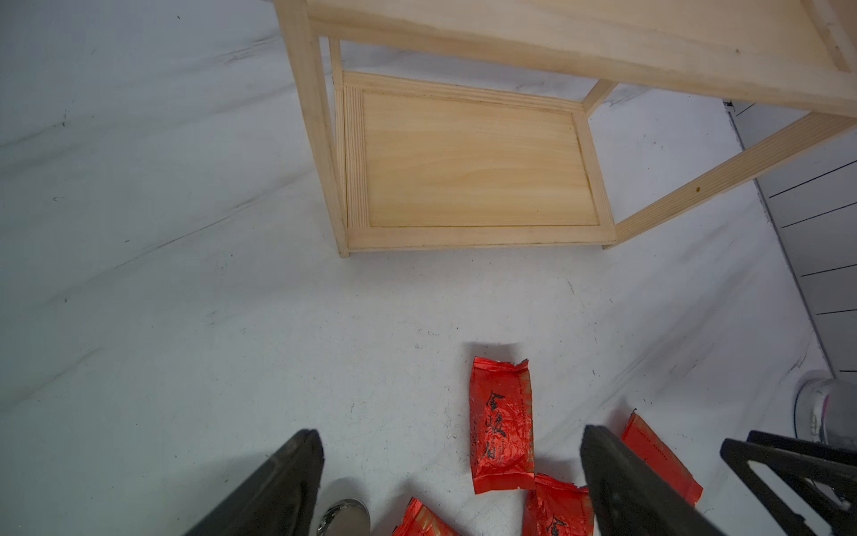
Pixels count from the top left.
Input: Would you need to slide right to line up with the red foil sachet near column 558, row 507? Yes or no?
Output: yes
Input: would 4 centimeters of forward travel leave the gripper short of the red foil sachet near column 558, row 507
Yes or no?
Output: yes
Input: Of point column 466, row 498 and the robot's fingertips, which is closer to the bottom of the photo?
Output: point column 466, row 498
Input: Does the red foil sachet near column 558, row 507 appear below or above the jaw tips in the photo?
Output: below
